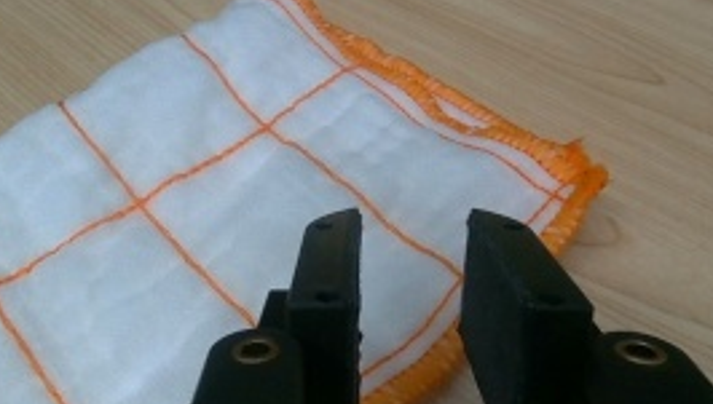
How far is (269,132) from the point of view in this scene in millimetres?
177

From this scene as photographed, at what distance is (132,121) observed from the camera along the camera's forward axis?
0.564 ft

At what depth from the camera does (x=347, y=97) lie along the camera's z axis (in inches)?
7.23

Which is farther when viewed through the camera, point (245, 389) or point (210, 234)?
point (210, 234)

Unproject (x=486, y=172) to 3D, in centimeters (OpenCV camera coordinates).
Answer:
(3.7, -0.8, 16.8)

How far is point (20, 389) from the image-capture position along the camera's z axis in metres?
0.137

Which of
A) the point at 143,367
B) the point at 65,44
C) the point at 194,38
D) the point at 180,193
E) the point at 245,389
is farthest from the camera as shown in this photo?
the point at 65,44

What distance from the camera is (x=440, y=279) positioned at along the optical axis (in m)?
0.153

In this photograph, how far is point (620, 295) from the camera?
0.150 metres

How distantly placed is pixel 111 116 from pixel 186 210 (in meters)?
0.038

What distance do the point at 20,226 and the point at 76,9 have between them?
0.116 metres

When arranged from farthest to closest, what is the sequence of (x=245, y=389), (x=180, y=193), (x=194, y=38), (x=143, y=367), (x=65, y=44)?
(x=65, y=44)
(x=194, y=38)
(x=180, y=193)
(x=143, y=367)
(x=245, y=389)

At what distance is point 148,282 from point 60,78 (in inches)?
4.04

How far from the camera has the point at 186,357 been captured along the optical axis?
0.459 ft

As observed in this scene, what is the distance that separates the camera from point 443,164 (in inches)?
6.73

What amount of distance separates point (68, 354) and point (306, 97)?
0.099m

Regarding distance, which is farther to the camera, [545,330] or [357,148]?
[357,148]

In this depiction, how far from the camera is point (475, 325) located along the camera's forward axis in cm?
9.1

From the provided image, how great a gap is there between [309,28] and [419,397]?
0.127 m

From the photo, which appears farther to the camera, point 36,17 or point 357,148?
point 36,17

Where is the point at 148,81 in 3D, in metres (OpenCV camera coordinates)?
(-0.063, -0.036, 0.178)

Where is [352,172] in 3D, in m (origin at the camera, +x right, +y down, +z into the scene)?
(-0.001, -0.008, 0.168)

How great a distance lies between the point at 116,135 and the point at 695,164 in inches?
6.70
